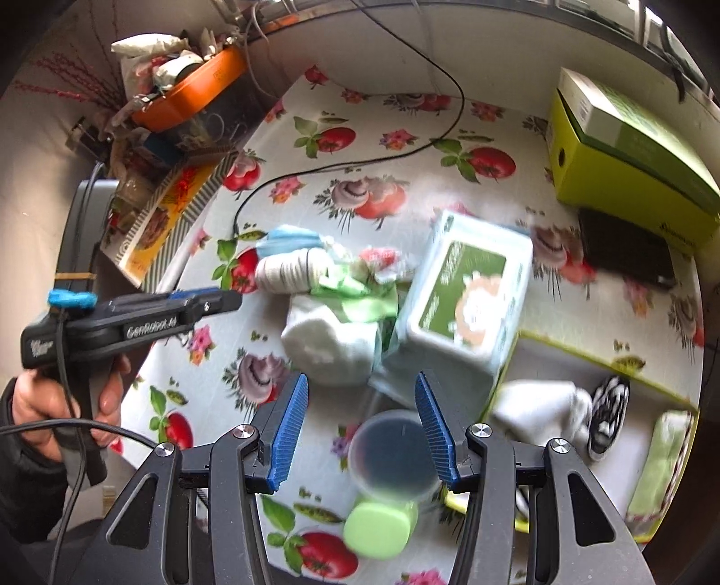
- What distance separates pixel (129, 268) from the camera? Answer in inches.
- The depth is 18.3 in.
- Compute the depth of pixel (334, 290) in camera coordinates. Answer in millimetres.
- Its depth is about 254 mm.
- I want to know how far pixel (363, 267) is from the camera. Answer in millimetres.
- Estimated at 248 mm.
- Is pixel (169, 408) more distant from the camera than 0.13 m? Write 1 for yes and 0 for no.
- 1
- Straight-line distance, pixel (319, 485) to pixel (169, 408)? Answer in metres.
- Just about 0.248 m.
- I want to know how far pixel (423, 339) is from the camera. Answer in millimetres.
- Roughly 189 mm.
